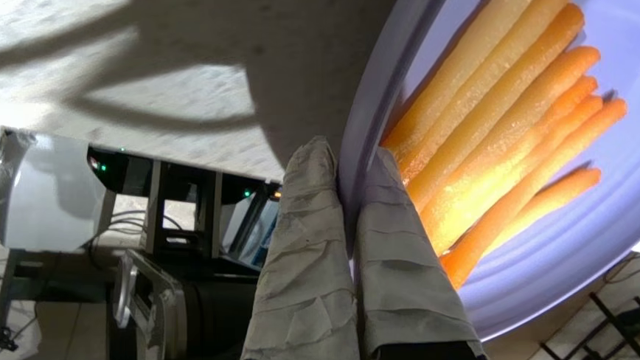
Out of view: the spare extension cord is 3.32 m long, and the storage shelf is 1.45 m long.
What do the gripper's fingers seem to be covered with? They seem to be wrapped in pale, wrinkled tape.
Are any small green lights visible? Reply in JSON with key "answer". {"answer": "yes"}
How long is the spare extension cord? 3.32 m
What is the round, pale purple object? A shallow bowl or plate
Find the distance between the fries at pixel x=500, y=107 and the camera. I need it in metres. Around 0.155 m.
